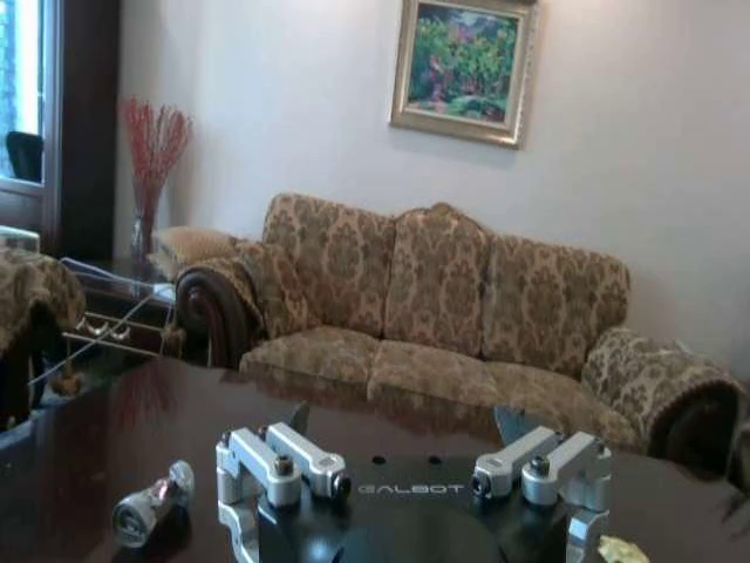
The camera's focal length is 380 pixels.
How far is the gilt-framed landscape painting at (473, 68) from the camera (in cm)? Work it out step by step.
Real size ≈ 80.7 cm
Endpoints: (398, 60), (529, 75)
Size in the image = √((529 − 398)² + (75 − 60)²) = 132 px
Depth = focal length × real size / size in the image = 380 × 80.7 / 132 = 232.3 cm
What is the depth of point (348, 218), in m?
2.20
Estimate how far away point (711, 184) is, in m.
2.29
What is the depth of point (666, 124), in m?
2.29
